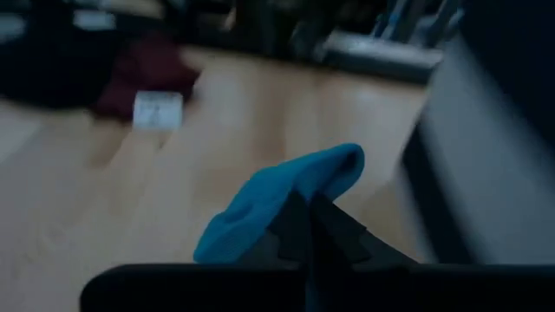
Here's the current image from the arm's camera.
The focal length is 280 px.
Prompt: dist the spot at <13, 57> to the spot at <159, 160>?
(A) 4 in (B) 6 in (C) 9 in
Response: (C) 9 in

Prompt: Is the spot at <159, 160> nearer the camera than the spot at <40, 210>, or is it the reverse?
(A) the spot at <40, 210> (B) the spot at <159, 160>
Response: (A) the spot at <40, 210>

Prompt: How distant is the spot at <346, 107> from the spot at <387, 249>?
(A) 27 in (B) 15 in
Response: (B) 15 in

Prompt: Which is more close to camera, the spot at <193, 230> or the spot at <346, 107>?
(A) the spot at <193, 230> (B) the spot at <346, 107>
Response: (A) the spot at <193, 230>

Prompt: Estimate the distance between the camera and the spot at <13, 57>.
(A) 48 in (B) 13 in (C) 25 in (D) 7 in
Response: (B) 13 in

Prompt: Find the distance between the spot at <193, 230> and the spot at <257, 152>.
(A) 9 in (B) 1 in (C) 5 in (D) 2 in
Response: (C) 5 in

